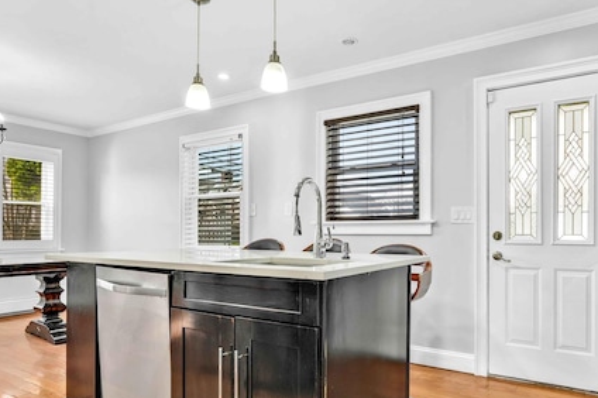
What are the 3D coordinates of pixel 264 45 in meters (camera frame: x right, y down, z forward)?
(-0.26, -1.24, 3.56)

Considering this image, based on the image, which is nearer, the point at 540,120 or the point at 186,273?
the point at 186,273

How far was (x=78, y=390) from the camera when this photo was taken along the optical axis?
7.82 feet

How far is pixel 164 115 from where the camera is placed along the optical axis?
559 centimetres

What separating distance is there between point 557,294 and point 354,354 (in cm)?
188

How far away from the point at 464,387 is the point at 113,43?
12.3ft

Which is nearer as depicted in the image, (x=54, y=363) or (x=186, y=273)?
(x=186, y=273)

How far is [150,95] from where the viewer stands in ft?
16.3

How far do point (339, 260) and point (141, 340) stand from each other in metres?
1.00

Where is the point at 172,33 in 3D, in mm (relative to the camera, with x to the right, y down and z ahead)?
(-939, -1254, 3420)

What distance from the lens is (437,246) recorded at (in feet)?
10.7

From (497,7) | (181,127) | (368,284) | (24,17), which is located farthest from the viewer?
(181,127)

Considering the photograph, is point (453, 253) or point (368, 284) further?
point (453, 253)

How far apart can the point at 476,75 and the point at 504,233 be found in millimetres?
1230

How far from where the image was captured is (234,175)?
4846mm

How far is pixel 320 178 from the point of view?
3.98 meters

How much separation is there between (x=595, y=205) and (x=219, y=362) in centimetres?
253

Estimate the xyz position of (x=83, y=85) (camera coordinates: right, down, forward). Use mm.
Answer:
(-2184, -1156, 4706)

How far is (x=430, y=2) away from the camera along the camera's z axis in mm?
2741

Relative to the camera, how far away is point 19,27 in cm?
343

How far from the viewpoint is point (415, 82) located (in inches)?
137

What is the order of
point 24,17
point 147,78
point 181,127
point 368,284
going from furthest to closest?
1. point 181,127
2. point 147,78
3. point 24,17
4. point 368,284

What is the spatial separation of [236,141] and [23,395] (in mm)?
2935
